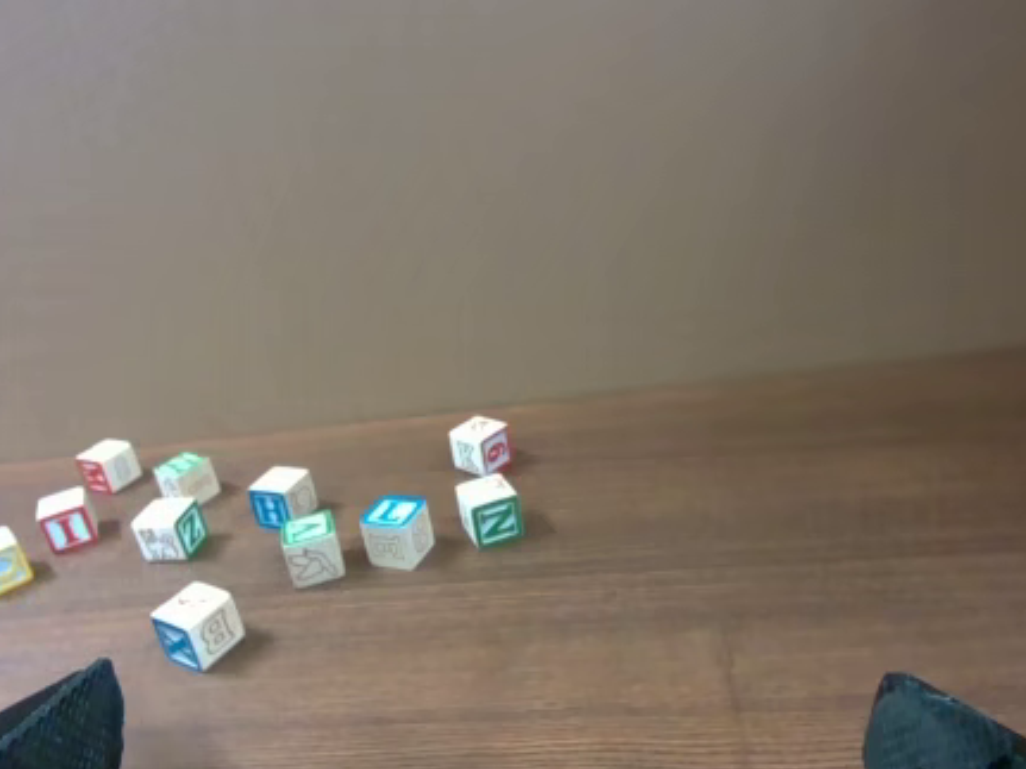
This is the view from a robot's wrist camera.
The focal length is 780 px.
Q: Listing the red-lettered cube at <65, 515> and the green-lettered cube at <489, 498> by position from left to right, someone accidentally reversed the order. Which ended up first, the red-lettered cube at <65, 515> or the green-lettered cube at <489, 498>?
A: The green-lettered cube
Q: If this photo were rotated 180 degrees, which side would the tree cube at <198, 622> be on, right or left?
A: Right
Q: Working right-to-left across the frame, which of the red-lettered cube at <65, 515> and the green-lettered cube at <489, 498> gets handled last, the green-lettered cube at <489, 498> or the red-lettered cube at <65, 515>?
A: The red-lettered cube
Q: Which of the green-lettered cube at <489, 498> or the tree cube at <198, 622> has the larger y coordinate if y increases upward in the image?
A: The green-lettered cube
